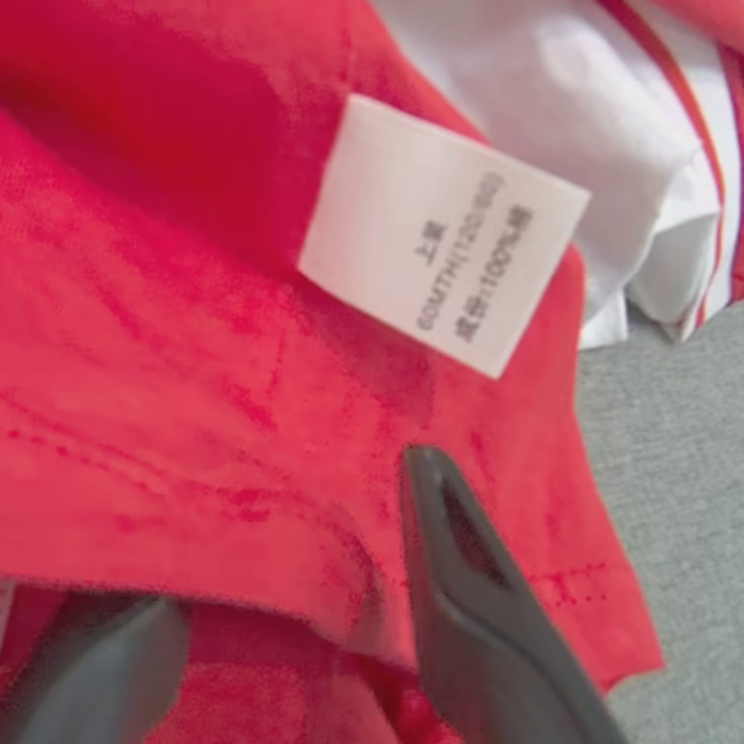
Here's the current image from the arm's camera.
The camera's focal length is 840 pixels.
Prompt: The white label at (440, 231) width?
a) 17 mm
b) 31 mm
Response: b)

